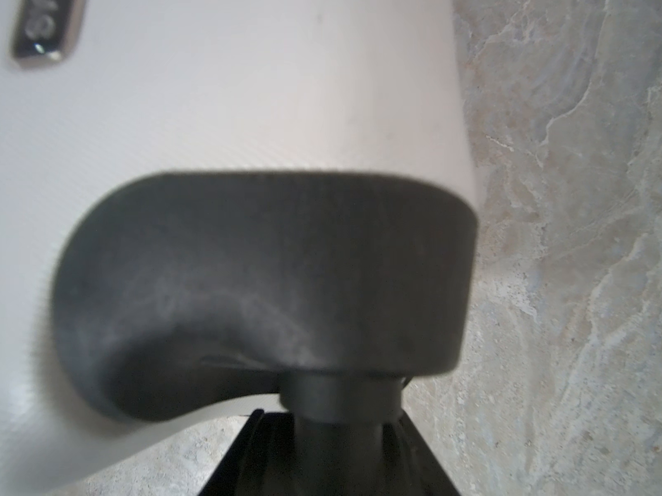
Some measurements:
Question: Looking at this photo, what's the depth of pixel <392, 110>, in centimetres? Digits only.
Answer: 5.6

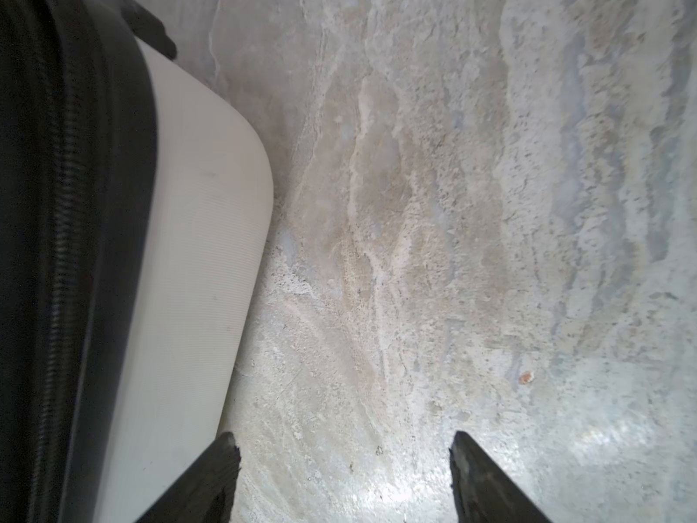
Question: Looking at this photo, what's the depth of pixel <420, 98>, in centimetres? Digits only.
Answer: 14.4

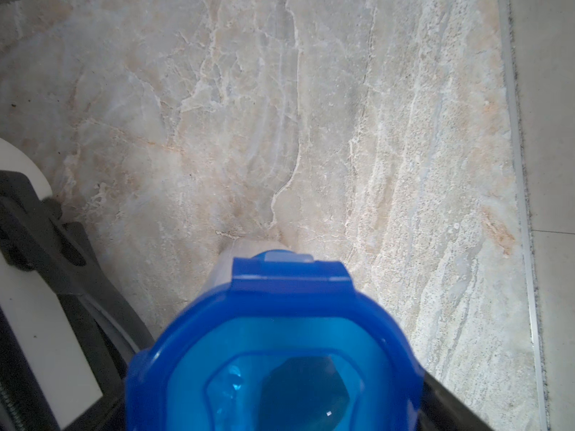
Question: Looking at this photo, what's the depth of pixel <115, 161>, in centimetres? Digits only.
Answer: 18.0

